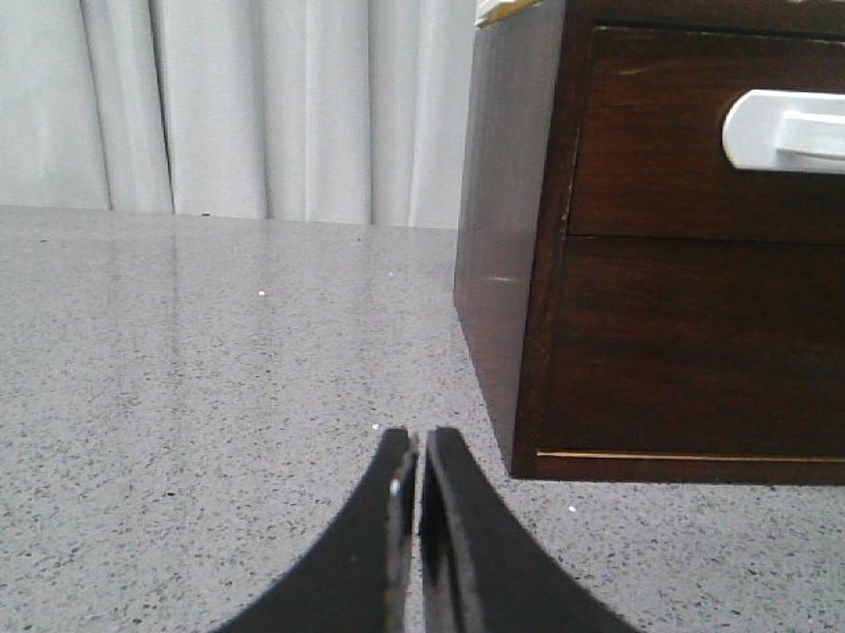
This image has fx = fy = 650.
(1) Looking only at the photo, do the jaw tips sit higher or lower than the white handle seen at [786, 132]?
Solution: Lower.
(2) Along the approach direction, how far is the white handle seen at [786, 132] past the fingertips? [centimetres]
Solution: 15.2 cm.
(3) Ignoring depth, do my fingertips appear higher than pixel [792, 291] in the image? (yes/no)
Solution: No.
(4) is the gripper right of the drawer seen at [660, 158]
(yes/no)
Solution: No.
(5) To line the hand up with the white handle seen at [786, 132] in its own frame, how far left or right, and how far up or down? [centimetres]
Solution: Right 13.9 cm, up 4.1 cm.
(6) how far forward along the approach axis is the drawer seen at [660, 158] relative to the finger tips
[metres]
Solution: 0.160 m.
